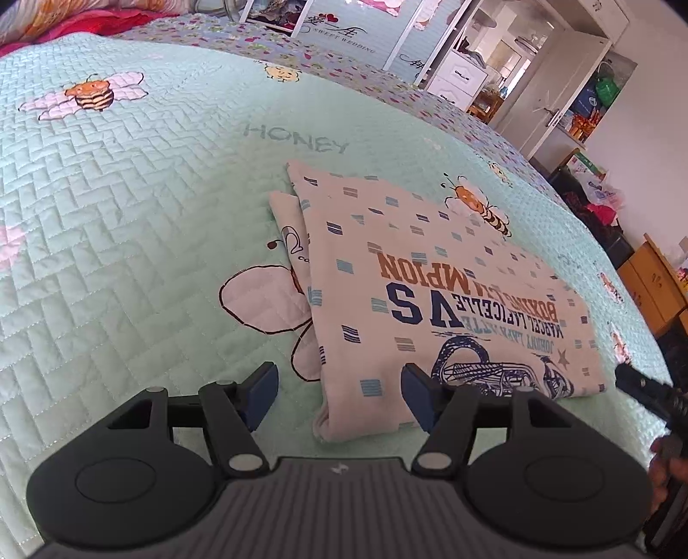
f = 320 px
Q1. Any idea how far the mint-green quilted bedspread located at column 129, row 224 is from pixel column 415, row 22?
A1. It comes to 234.2 centimeters.

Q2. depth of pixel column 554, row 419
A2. Around 6.8 centimeters.

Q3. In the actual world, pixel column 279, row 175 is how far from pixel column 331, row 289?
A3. Roughly 14.1 centimeters in a straight line.

